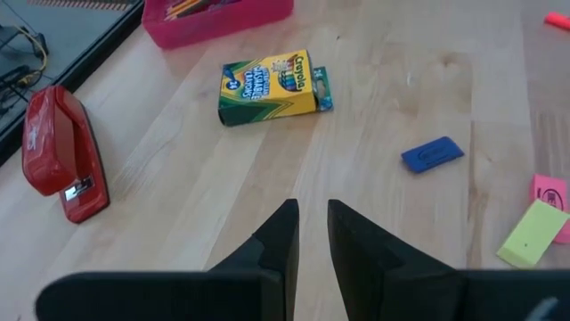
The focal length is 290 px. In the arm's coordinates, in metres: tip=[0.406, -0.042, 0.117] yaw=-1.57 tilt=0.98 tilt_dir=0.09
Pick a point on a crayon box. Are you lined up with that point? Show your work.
Crayon box: at (266, 85)
Spot straight below the gripper: (323, 286)
Gap right in the picture ≈ -0.044 m
Gap up in the picture ≈ 0.190 m
Picture right, in the arm's axes = (cos(yaw), sin(yaw)) = (cos(-1.57), sin(-1.57)) = (0.001, -1.000)
Picture up, in the arm's axes = (-sin(yaw), cos(yaw)) = (1.000, 0.001)
Move = gap right × picture right + gap up × picture up = -0.044 × (0.001, -1.000) + 0.190 × (1.000, 0.001) = (0.190, 0.044) m
Target = tip + move = (0.406, -0.042) + (0.190, 0.044) = (0.596, 0.002) m
Distance to move = √(0.190² + 0.044²) = 0.195 m
Lined up (within 0.02 m)? 0.195 ≥ 0.02, so no
